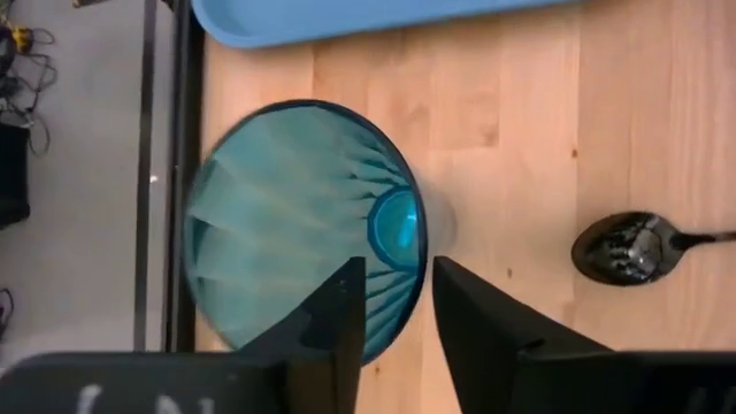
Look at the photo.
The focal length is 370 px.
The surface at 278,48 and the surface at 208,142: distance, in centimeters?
10.0 centimeters

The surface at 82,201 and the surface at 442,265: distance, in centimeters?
208.4 centimeters

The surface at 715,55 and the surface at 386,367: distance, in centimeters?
26.7 centimeters

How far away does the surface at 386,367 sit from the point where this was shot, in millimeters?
260 millimeters

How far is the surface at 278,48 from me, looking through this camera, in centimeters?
29.9 centimeters

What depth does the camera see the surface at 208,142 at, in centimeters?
32.2 centimeters

